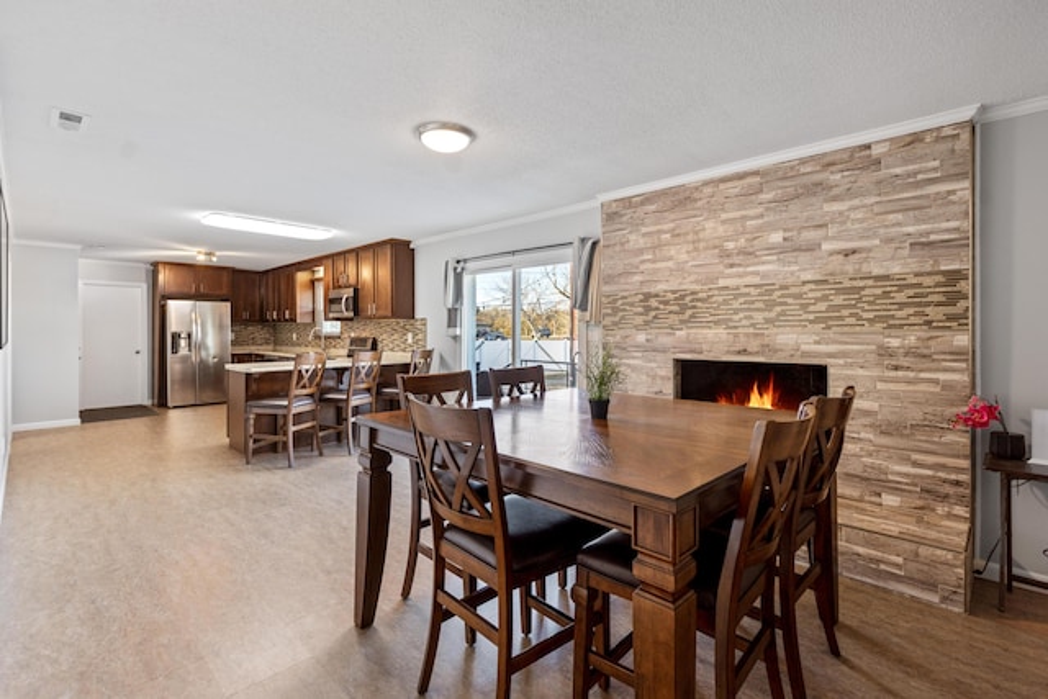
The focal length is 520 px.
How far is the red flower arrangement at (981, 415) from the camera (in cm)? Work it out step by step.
Edges: (950, 421), (1005, 422)
True size ≈ 24.8 cm
Apparent size = sqrt((1005 - 950)^2 + (422 - 421)^2) = 55 px
Distance from the camera = focal length * true size / apparent size = 520 * 24.8 / 55 = 234.5 cm
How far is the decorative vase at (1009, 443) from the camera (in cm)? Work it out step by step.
Edges: (988, 445), (1026, 445)
True size ≈ 17.9 cm
Apparent size = 1026 - 988 = 38 px
Distance from the camera = focal length * true size / apparent size = 520 * 17.9 / 38 = 244.9 cm
